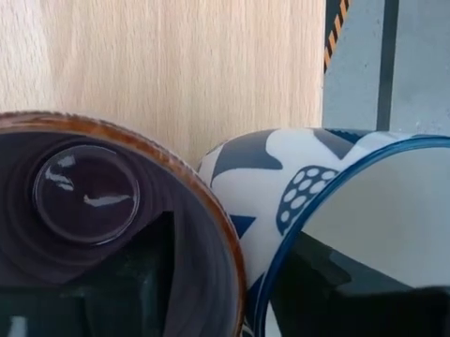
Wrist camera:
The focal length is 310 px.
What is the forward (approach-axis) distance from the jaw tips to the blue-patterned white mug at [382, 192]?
0.8 centimeters.
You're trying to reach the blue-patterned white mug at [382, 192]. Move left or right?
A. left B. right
B
